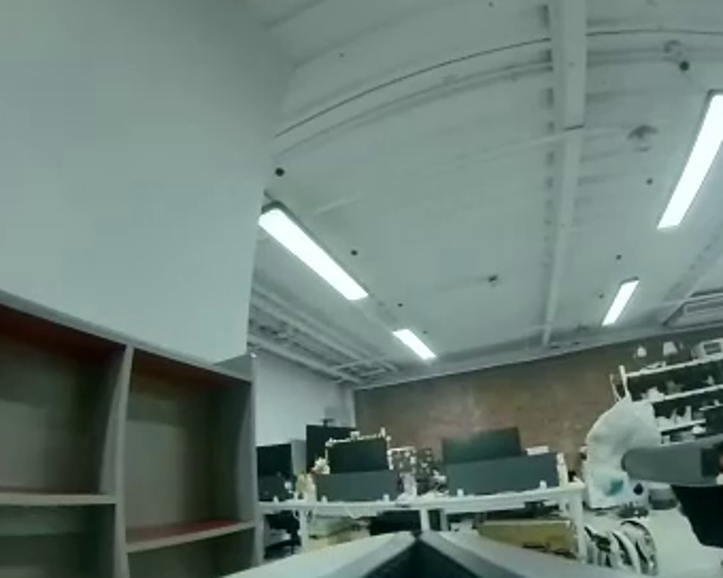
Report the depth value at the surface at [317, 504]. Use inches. 89.4 inches
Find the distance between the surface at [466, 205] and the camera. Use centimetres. 242.8 centimetres
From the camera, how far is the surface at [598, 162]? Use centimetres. 195.5 centimetres
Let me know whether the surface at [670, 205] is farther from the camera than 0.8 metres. Yep
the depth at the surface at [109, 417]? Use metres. 0.363 metres
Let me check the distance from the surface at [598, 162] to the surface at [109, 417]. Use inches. 109.2 inches
